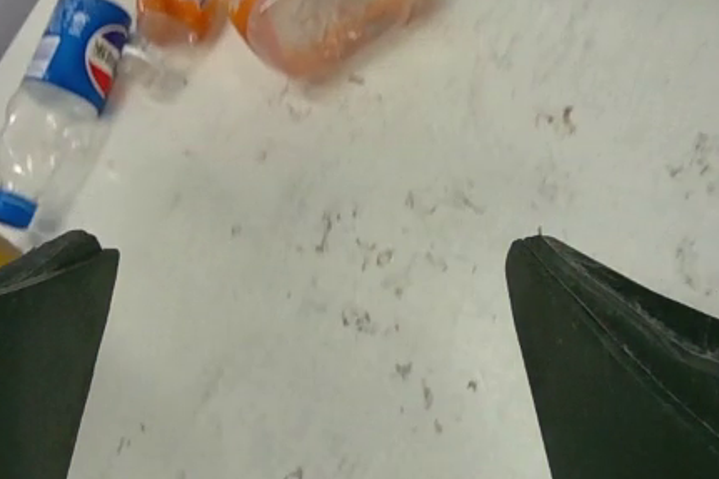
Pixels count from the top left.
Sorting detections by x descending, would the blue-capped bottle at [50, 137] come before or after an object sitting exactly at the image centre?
after
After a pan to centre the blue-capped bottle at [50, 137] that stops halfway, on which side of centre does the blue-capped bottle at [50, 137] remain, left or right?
left
